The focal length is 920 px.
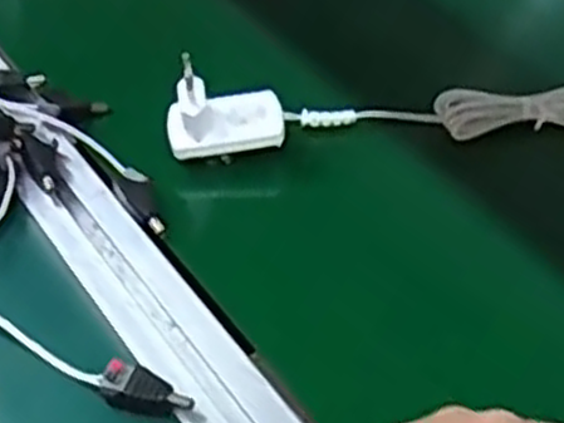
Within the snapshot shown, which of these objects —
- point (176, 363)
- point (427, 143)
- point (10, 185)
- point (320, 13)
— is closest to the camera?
point (176, 363)

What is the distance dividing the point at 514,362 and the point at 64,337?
252 millimetres

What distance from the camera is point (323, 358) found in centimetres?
49.7

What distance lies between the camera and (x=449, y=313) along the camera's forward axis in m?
0.514

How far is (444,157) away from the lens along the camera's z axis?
0.510 m

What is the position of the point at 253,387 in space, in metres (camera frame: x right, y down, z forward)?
(-0.012, 0.075, 0.394)

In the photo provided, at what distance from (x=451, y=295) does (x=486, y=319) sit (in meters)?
0.024

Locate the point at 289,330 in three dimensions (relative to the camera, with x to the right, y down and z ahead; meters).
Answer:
(0.004, 0.063, 0.492)

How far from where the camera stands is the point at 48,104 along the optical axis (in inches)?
19.69

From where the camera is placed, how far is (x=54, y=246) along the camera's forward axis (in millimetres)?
448

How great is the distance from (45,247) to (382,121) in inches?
7.68

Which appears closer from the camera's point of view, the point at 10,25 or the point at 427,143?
the point at 427,143

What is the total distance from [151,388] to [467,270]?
8.22 inches

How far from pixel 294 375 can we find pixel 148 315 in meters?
0.104

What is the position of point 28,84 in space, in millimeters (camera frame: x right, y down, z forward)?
(-142, -71, 508)

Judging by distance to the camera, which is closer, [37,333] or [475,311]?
[37,333]

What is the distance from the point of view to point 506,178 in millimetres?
517

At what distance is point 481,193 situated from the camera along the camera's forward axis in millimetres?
516

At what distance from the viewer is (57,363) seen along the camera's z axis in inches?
15.63

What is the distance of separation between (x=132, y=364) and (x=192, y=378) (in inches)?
1.04

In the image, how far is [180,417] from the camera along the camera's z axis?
380 mm

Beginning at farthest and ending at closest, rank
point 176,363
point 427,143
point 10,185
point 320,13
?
point 320,13, point 427,143, point 10,185, point 176,363

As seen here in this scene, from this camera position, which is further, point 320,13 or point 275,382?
point 320,13
